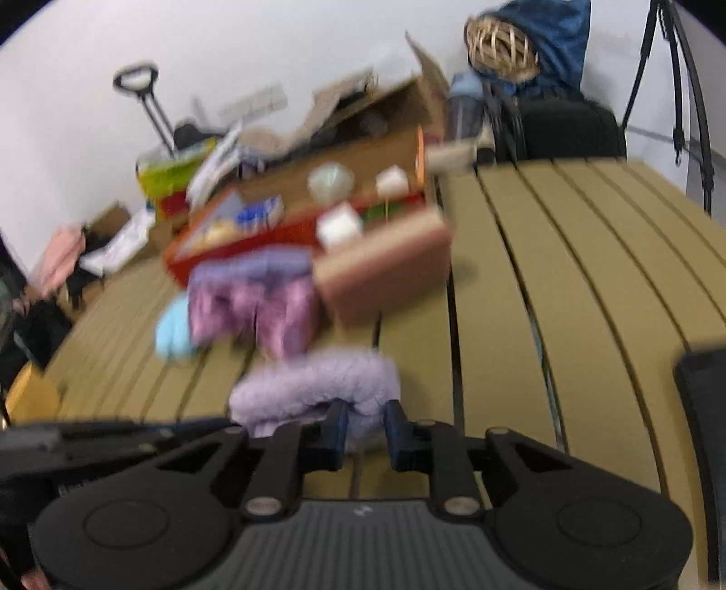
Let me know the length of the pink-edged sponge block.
It measures roughly 0.095 metres.
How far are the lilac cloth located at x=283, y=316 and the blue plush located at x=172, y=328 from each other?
Straight line: 0.143 metres.
